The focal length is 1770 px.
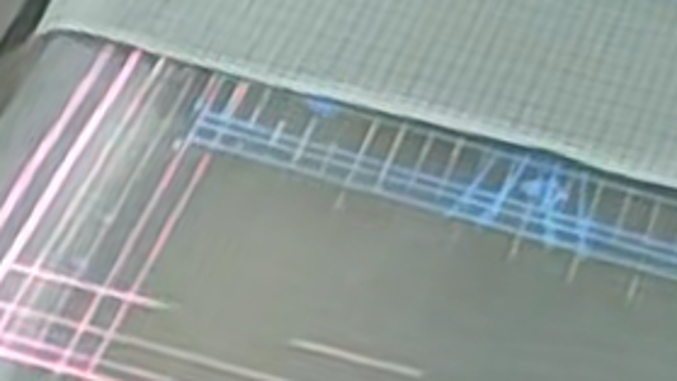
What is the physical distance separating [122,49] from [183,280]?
0.105 m

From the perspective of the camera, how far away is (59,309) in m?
0.559

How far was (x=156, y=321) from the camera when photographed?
0.555m

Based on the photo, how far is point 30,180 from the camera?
595 millimetres

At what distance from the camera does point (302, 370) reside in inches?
21.30

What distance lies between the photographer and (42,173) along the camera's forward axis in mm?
596

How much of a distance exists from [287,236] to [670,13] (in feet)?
0.546

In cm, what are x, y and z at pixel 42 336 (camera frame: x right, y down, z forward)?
(-8.9, 4.4, 55.4)

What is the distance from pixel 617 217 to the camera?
1.880 ft

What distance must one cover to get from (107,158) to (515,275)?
0.141 meters

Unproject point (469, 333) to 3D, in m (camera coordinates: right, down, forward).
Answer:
(0.040, 0.044, 0.545)

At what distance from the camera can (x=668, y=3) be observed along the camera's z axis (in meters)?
0.632

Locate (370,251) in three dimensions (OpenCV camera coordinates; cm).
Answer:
(1.0, 1.9, 57.1)

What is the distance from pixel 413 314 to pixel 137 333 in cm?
8.4

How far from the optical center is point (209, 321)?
552 mm

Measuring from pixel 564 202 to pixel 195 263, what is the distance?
0.120 meters

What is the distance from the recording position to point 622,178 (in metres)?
0.579

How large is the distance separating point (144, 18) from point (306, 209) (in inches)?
3.94
